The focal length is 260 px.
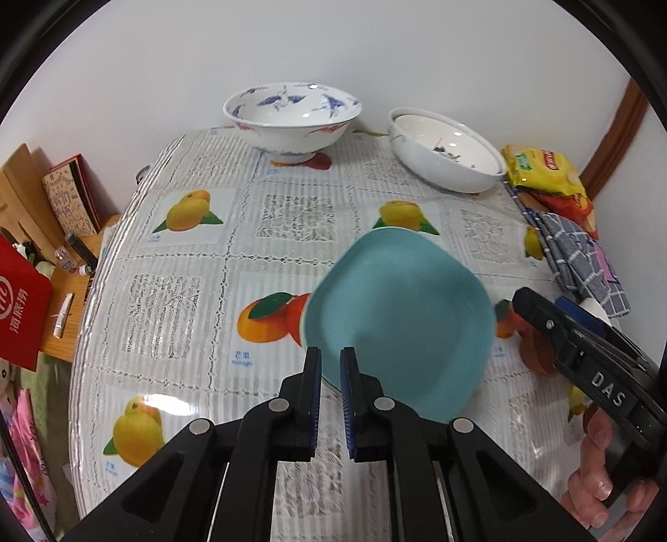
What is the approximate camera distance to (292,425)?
0.070 metres

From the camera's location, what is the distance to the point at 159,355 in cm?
18.0

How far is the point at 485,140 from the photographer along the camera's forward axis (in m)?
0.328

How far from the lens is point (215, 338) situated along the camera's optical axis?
19.6cm

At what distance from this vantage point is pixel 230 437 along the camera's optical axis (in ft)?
0.209

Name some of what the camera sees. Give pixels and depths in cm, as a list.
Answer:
- fruit-print tablecloth [208,267]: 22.5 cm

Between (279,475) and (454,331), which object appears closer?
(279,475)

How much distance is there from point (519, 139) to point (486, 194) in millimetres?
223

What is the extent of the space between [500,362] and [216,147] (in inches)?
18.51

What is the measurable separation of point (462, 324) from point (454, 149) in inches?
13.49

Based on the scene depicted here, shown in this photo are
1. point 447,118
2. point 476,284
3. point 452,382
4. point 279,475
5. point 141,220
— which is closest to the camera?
point 279,475

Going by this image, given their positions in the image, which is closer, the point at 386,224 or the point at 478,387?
the point at 478,387

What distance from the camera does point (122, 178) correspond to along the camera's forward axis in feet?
1.315

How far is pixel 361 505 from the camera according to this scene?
0.143m

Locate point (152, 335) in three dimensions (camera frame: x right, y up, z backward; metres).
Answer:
(-0.157, -0.040, -0.187)

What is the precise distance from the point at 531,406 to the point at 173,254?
41.1 centimetres

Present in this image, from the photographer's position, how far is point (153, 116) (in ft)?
1.009

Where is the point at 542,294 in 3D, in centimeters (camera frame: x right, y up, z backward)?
(29.4, -0.6, -26.4)
